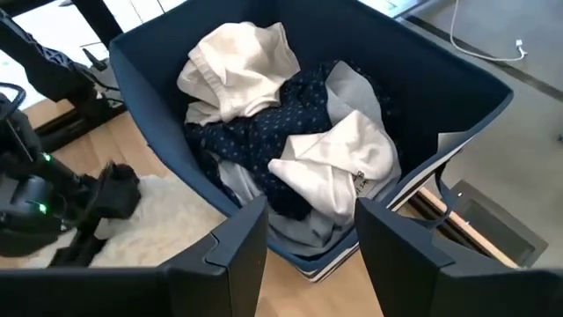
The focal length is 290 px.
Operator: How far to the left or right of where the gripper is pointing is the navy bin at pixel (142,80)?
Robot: 20.4 cm to the left
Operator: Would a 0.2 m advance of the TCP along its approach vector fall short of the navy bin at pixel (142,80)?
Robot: Yep
